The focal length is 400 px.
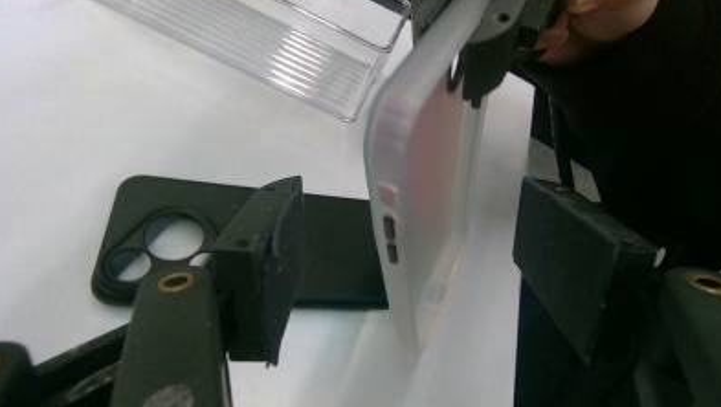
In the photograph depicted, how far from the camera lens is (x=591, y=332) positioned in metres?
0.075

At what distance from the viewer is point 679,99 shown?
0.229 meters

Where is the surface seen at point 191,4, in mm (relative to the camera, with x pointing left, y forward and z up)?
(149, 352, 177)

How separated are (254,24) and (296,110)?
111mm

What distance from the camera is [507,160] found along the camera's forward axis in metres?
0.376

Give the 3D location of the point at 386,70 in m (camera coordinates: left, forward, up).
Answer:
(-0.026, 0.392, 0.132)

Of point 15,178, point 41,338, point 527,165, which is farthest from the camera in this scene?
point 527,165

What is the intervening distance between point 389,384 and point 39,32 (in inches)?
13.04

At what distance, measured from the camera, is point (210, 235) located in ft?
0.722

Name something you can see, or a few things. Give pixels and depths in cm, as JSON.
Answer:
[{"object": "black phone case", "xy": [336, 252], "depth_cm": 24.3}]

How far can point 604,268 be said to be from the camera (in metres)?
0.072

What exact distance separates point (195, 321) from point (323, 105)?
28.9 centimetres

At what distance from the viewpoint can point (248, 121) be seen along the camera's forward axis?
295mm

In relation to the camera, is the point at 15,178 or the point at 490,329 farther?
the point at 490,329

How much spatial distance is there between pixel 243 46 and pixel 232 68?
0.107 ft

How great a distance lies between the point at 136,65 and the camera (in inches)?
11.47

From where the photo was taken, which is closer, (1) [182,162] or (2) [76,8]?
(1) [182,162]

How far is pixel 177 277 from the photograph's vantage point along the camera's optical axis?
0.073 m
